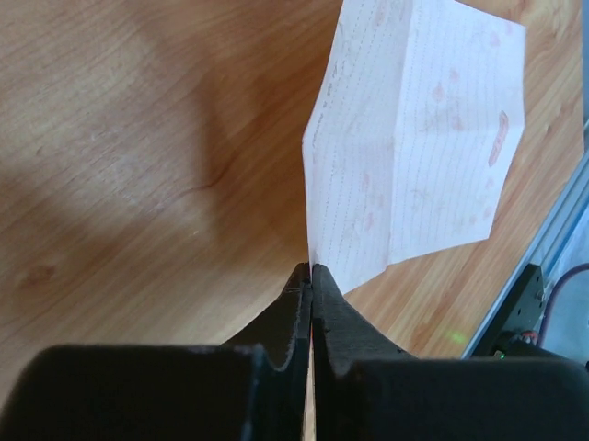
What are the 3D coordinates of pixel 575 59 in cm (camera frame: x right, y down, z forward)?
(24.8, -14.3, 33.7)

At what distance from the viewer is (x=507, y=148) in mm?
265

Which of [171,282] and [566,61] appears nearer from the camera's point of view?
[171,282]

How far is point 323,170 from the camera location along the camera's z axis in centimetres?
15.9

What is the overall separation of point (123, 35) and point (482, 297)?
0.305 m

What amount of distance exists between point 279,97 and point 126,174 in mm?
63

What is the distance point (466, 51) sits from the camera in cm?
22.1

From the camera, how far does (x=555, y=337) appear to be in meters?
0.444

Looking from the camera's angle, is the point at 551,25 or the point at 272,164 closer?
the point at 272,164

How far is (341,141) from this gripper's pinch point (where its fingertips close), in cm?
5.7

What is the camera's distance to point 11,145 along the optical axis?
105 mm

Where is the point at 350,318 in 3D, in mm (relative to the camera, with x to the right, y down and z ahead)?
(13, 23, 94)

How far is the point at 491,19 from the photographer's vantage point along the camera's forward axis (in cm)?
23.2

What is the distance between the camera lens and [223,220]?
148 mm

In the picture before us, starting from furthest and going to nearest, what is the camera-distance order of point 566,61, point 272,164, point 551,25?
point 566,61, point 551,25, point 272,164

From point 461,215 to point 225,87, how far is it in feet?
0.587

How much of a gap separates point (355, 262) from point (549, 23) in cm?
25.4

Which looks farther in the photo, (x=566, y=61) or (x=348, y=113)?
(x=566, y=61)

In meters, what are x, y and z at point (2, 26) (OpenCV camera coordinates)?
(-0.070, -0.047, 0.099)

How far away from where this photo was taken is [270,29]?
144 mm

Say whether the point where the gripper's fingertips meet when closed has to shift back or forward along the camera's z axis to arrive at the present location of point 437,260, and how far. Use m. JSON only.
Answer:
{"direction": "forward", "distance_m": 0.105}

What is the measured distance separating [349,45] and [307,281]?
0.346ft

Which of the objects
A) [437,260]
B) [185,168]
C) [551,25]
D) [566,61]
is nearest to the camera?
[185,168]

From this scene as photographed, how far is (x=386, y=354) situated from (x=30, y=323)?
0.101 metres

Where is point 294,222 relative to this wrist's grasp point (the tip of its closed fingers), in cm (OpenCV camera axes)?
(-0.6, -1.8, 2.2)

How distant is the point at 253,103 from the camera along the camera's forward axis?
0.479 ft

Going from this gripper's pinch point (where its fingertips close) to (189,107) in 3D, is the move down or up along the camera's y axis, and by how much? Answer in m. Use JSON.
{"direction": "up", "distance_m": 0.056}
